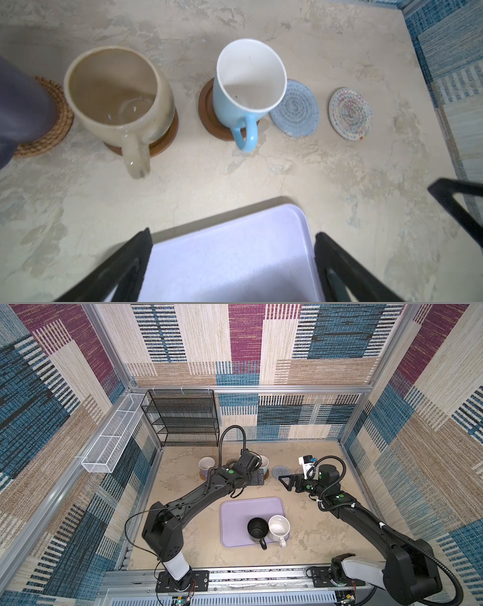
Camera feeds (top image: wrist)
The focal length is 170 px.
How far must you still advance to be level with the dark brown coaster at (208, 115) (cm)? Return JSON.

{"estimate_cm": 20.5}

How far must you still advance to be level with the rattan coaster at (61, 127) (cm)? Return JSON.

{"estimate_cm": 16.0}

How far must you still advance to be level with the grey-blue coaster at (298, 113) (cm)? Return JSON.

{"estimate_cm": 24.8}

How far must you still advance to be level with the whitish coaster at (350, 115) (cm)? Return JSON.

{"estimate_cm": 27.0}

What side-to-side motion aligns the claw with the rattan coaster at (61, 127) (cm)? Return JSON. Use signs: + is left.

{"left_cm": 23.2}

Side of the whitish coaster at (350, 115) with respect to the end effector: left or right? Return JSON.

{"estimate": "right"}

